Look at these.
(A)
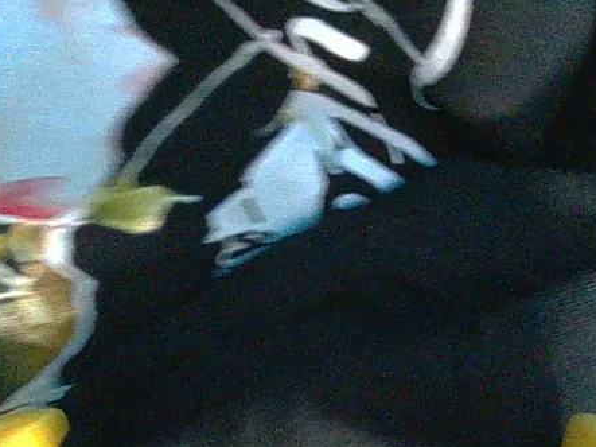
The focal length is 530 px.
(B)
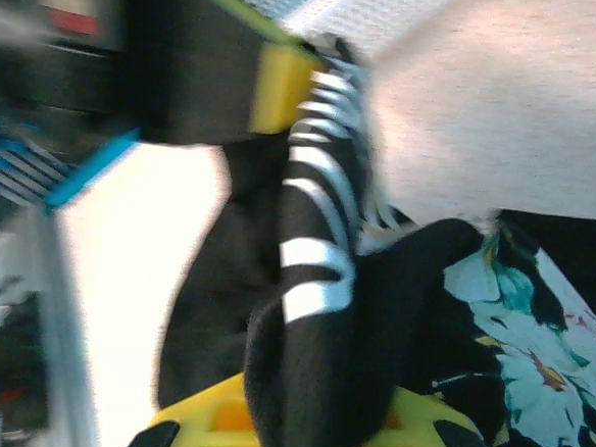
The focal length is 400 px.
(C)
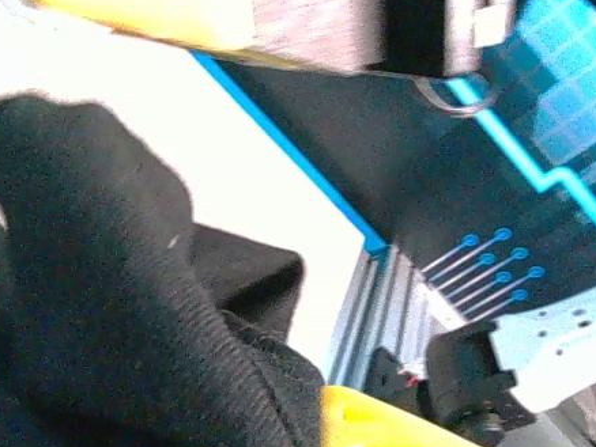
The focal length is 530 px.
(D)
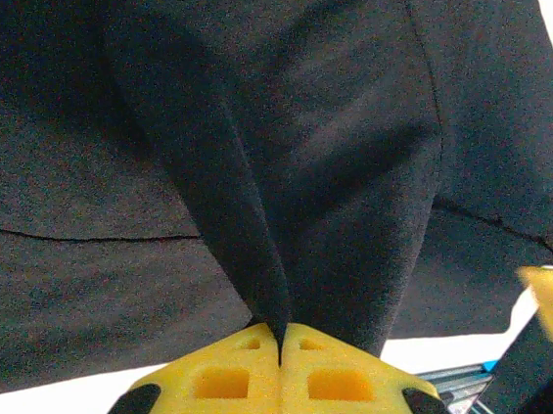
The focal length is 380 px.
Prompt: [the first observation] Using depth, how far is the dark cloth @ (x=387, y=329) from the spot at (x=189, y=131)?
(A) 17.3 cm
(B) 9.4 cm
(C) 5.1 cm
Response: C

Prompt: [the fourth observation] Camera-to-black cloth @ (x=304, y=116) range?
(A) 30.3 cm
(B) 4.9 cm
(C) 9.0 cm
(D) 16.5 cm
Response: D

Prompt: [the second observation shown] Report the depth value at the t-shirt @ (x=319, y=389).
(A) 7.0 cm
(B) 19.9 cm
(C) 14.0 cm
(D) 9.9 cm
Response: A

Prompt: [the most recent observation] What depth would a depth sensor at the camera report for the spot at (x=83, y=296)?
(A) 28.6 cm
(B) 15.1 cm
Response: B

